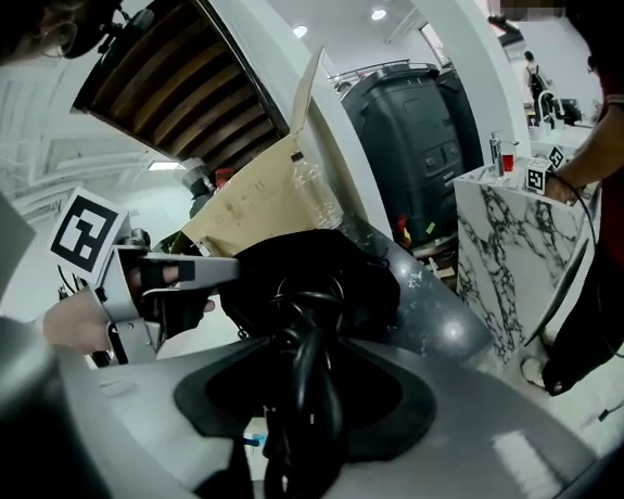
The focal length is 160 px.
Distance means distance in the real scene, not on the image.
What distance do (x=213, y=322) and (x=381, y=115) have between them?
1.036 m

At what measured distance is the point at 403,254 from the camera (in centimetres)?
24.2

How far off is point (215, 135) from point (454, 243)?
2.505 m

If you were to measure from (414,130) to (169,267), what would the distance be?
99.7 cm

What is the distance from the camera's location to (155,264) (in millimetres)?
111

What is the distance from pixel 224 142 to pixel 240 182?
190.1cm

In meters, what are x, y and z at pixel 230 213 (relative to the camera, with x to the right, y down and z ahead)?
(-0.261, -0.119, 0.488)

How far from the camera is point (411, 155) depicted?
0.680 metres

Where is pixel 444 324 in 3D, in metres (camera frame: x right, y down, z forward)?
(0.132, 0.073, 0.129)

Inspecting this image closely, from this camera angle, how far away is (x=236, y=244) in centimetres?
55.4

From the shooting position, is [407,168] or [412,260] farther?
[407,168]

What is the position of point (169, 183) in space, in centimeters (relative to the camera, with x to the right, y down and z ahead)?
(-303.7, -145.9, 271.0)

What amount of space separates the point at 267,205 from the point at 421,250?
0.862 metres

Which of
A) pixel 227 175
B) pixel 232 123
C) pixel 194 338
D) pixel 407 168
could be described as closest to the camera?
pixel 194 338

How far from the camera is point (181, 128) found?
1.250 metres

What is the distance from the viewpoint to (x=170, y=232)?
245.8cm

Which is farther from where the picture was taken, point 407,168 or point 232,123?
point 232,123

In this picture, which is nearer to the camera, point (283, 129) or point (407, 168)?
point (407, 168)

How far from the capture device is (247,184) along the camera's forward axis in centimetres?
44.6

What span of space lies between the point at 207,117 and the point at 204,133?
0.661 ft

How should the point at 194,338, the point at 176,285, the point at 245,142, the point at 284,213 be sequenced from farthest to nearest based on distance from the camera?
1. the point at 245,142
2. the point at 284,213
3. the point at 194,338
4. the point at 176,285

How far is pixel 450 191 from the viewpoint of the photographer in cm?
74.1

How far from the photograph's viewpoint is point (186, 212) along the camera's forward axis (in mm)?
2981
